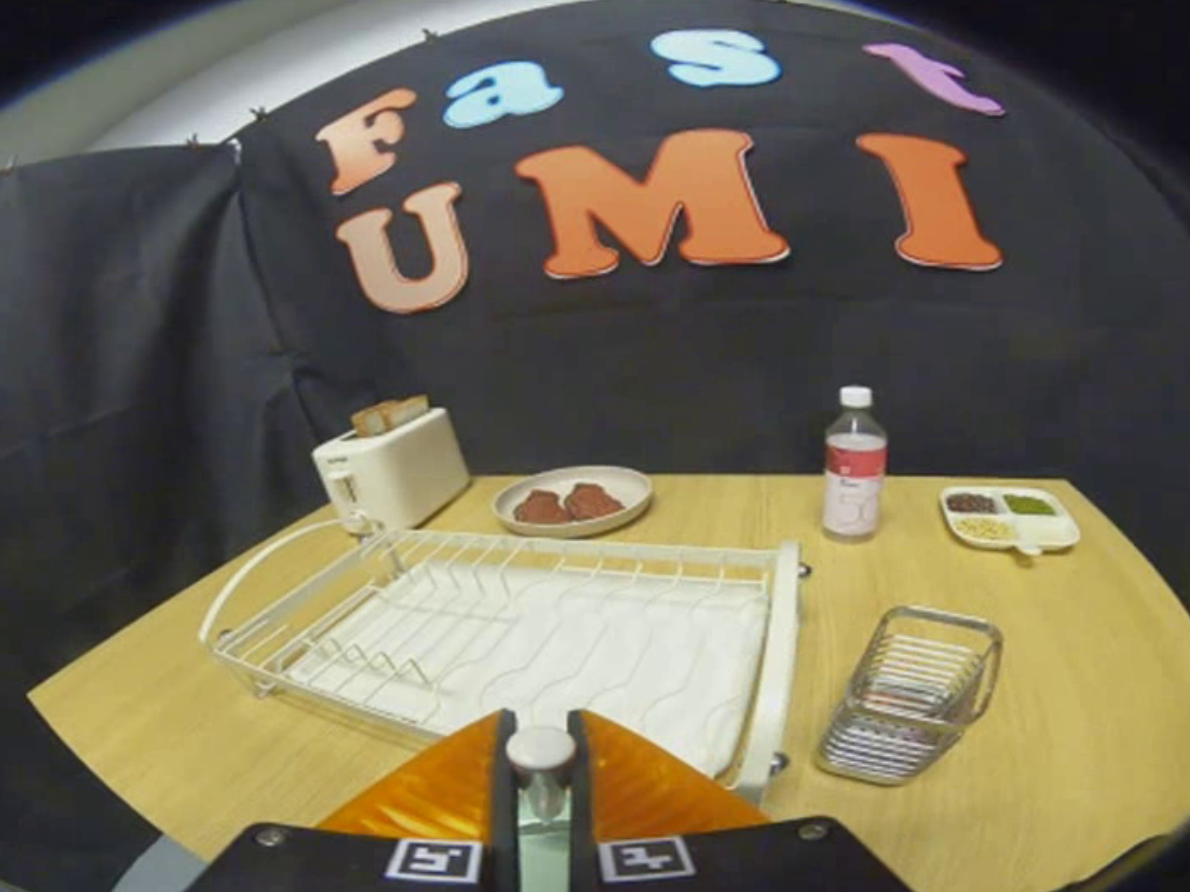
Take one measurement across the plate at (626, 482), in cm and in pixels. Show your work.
Physical size: about 21.0 cm
Edge pixels: (494, 501), (650, 501)
Apparent size = 650 - 494 = 156 px
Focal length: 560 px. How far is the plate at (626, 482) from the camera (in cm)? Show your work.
Distance = focal length * physical size / apparent size = 560 * 21.0 / 156 = 75.4 cm
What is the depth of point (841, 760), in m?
0.246
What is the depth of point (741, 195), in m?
0.655
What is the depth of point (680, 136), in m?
0.637
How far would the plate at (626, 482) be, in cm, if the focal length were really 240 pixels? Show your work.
Distance = focal length * physical size / apparent size = 240 * 21.0 / 156 = 32.3 cm
